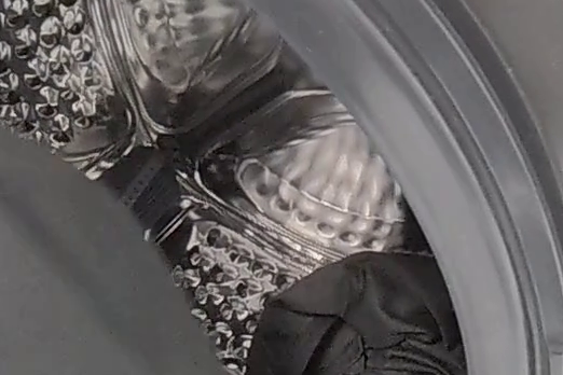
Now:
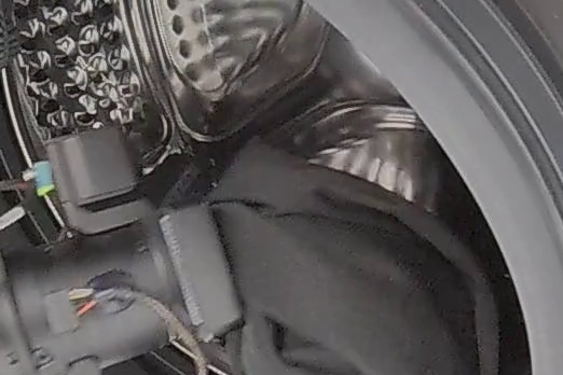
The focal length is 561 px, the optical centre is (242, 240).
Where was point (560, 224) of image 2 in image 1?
[486, 205]
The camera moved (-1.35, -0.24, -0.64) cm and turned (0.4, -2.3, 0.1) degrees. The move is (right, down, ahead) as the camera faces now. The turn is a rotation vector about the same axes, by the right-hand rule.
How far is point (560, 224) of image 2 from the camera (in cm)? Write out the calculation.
Same point in image 1: (486, 205)
Lens distortion: too large to triangulate
Depth ≈ 9.3 cm
